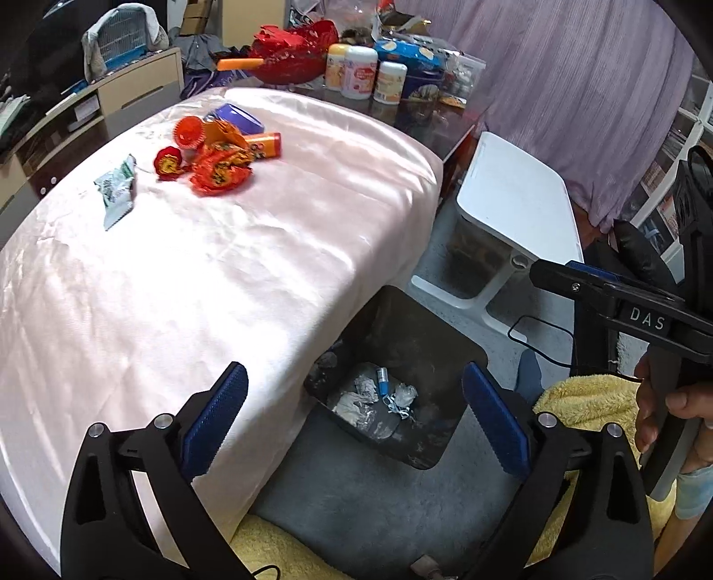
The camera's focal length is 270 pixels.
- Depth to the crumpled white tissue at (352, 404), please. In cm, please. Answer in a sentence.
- The depth is 47.1cm.
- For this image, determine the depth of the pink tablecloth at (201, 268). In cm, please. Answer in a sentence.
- The depth is 18.5cm.
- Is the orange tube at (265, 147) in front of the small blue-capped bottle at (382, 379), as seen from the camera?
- yep
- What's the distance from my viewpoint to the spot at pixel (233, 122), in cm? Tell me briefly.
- 24.3cm.
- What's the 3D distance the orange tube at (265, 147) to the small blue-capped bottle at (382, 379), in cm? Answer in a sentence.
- It's about 44.7cm.
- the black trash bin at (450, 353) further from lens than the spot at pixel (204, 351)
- yep
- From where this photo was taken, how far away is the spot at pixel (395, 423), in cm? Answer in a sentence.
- The spot at pixel (395, 423) sits about 47.7cm away.
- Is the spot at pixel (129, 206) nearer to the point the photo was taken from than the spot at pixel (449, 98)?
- yep
